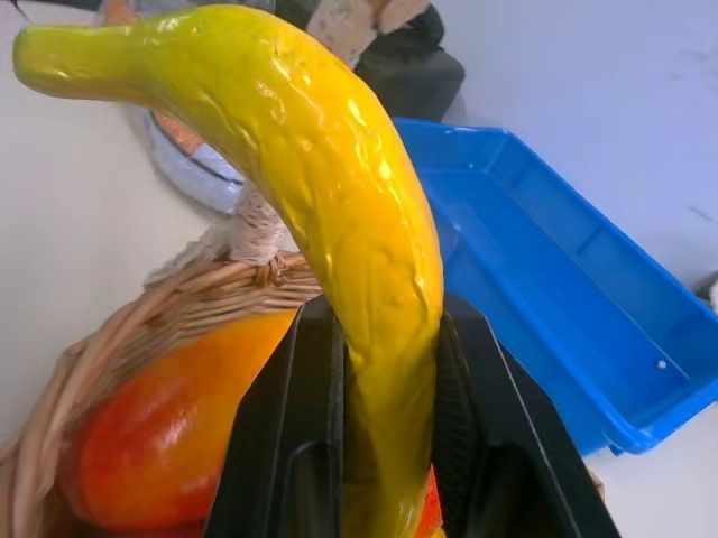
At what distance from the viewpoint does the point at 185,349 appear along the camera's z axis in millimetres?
165

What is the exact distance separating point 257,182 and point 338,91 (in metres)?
0.02

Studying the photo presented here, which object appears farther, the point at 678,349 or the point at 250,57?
the point at 678,349

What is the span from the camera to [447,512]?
0.07 m

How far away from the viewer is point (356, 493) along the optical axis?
0.08 meters

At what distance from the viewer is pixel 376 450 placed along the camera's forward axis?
7.4 cm

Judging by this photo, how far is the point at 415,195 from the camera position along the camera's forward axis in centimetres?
7.6

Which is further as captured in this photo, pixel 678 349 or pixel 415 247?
pixel 678 349

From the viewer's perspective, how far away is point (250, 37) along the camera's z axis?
7.4 cm

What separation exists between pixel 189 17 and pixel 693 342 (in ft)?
1.75

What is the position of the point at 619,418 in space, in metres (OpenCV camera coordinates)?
(0.168, 0.095, 0.275)

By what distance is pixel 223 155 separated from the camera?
81 mm

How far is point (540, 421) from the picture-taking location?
0.197 feet

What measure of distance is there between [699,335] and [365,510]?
1.632ft

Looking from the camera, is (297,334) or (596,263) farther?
(596,263)

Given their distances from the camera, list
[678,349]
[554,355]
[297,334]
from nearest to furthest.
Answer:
[297,334] → [554,355] → [678,349]

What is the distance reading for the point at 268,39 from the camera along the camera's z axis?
2.90 inches

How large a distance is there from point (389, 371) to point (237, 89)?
0.174 feet

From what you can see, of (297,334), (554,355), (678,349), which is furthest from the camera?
(678,349)

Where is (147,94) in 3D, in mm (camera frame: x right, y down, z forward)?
(-39, -33, 84)

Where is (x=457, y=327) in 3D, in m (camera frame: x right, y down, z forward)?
(0.017, 0.010, 0.071)

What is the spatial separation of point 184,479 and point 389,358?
0.340 ft

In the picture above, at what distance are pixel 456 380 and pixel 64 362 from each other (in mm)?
130
